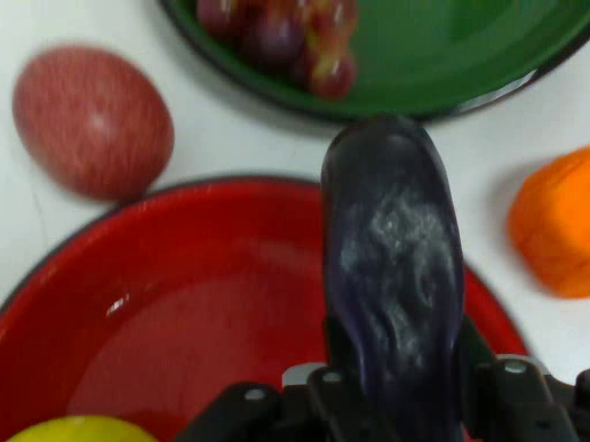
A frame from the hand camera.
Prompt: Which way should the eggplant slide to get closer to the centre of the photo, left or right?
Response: left

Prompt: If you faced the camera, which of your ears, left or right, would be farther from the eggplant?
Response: right

